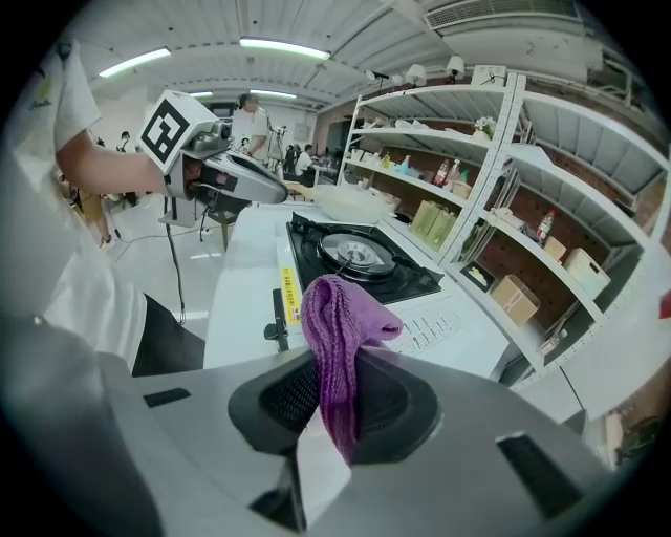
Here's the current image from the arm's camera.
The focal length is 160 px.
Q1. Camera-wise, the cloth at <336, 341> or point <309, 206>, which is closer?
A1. the cloth at <336, 341>

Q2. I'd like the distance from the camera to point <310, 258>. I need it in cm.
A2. around 21.6 cm

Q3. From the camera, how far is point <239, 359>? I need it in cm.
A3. around 16.7 cm

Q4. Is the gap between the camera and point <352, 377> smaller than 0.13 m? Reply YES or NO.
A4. YES

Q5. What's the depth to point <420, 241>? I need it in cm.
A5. around 119.0 cm

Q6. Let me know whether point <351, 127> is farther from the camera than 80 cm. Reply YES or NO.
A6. YES

